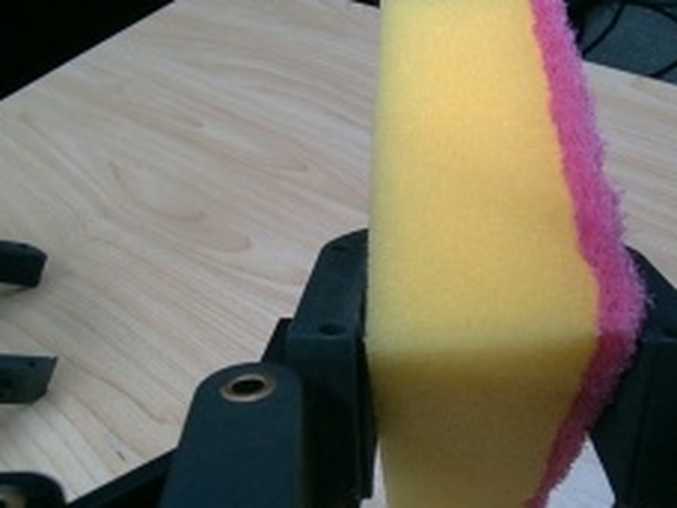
Can you tell how far the spot at column 4, row 461 is from the camera, in cm? No need to be exact.
Answer:
30 cm
Who's farther from the camera here, the spot at column 470, row 129 or the spot at column 274, row 176?
Answer:
the spot at column 274, row 176
I want to know how far the spot at column 274, row 176 is from the spot at column 120, row 78. Measure in cm. No need to be exact.
Answer:
20 cm
